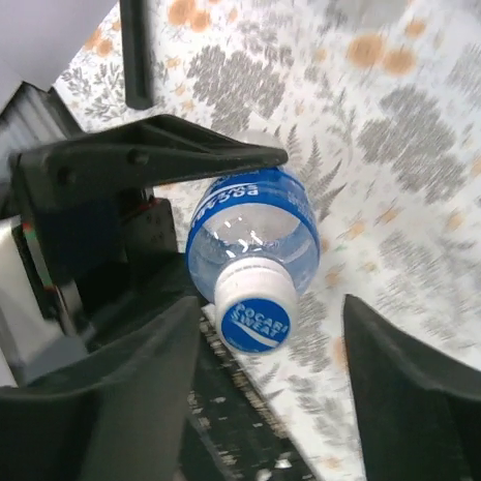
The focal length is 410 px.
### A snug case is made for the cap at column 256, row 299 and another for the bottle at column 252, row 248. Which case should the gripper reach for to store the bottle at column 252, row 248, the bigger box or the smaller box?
the bigger box

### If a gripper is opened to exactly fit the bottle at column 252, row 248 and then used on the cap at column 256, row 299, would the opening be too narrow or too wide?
too wide

